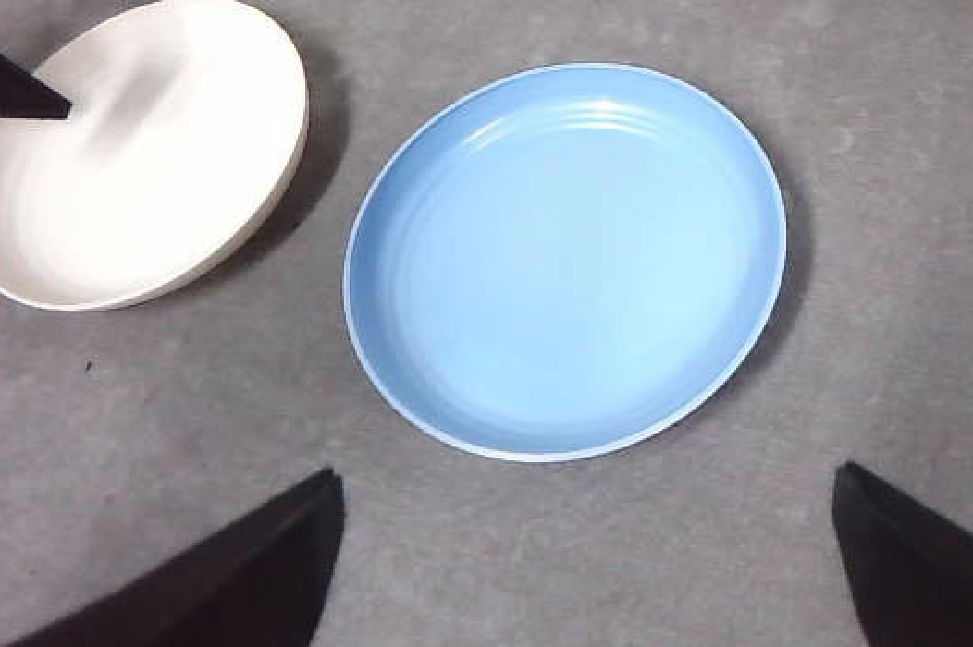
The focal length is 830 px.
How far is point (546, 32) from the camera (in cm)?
46.2
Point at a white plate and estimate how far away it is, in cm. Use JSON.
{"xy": [150, 158], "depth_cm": 45.3}
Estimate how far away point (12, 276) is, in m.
0.42
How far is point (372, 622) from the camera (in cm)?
33.8
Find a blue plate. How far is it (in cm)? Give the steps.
Location: (565, 261)
Edge pixels: (344, 263), (787, 263)
Size in pixels = 787 - 344 = 443 px
Real size ≈ 19.7 cm
Distance = focal length · real size / size in pixels = 830 · 19.7 / 443 = 36.9 cm
